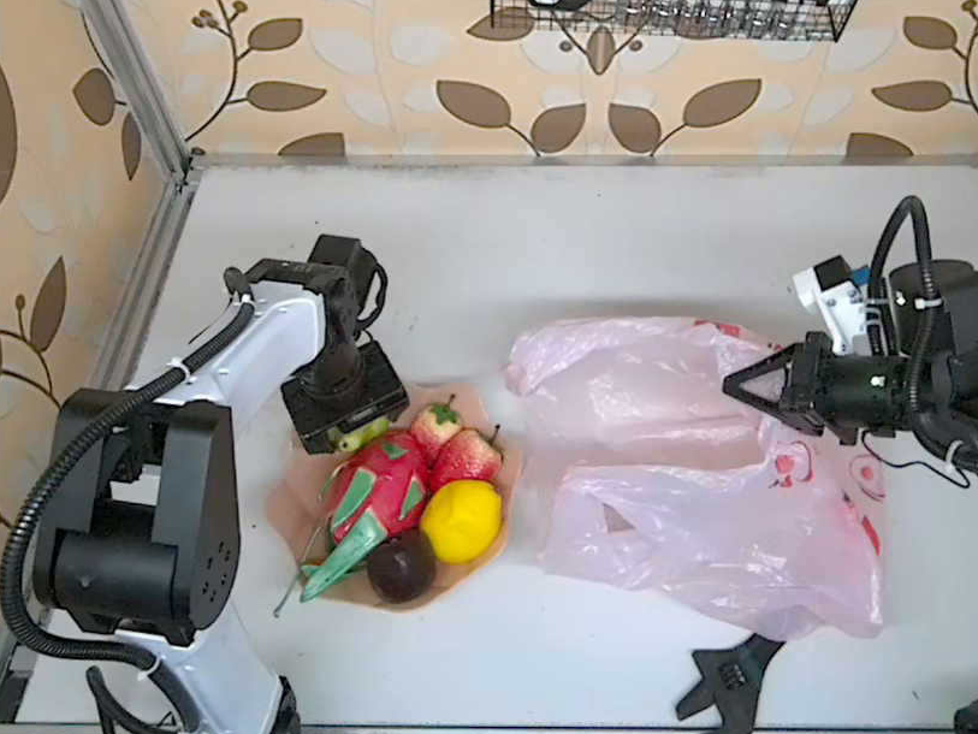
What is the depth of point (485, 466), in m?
0.868
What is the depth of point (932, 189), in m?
1.206
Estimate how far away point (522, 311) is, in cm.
106.8
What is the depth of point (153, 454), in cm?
51.8
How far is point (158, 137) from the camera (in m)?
1.206
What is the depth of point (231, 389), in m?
0.535
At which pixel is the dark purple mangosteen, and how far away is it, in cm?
(401, 567), 78.4 cm
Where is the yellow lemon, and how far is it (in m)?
(461, 521), 0.826 m
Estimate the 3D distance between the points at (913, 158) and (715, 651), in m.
0.766
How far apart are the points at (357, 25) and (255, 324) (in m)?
0.589
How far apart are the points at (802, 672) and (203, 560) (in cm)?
58.6
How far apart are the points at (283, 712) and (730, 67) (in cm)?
87.2
